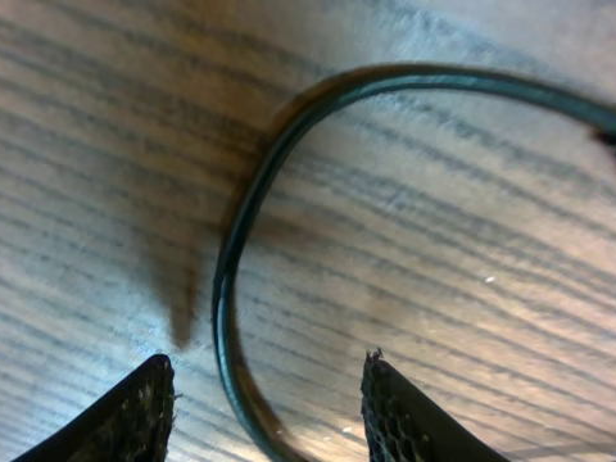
How far does the camera sit from the spot at pixel [58, 62]? Use mm. A rough figure will do. Leave out the unit. 74
How far does the camera sit from the spot at pixel [172, 82]? Use mm. A rough figure will do. Leave out the unit. 78
How far does the camera sit from the spot at pixel [329, 236]? Use mm. A rough figure will do. Leave out the unit. 95
How far does the camera sit from the spot at pixel [479, 37]? Use mm. A rough figure will do. Leave out the unit. 83
How far does the camera sit from the spot at pixel [394, 325]? Use mm. A rough figure will do. Leave out the unit. 108
How far does the camera sit from the spot at pixel [132, 352]? Use mm. A rough figure will do. Leave out the unit. 101
Does the spot at pixel [415, 419] lie beyond 50 millimetres of the camera? Write 1 for yes and 0 for no. 1
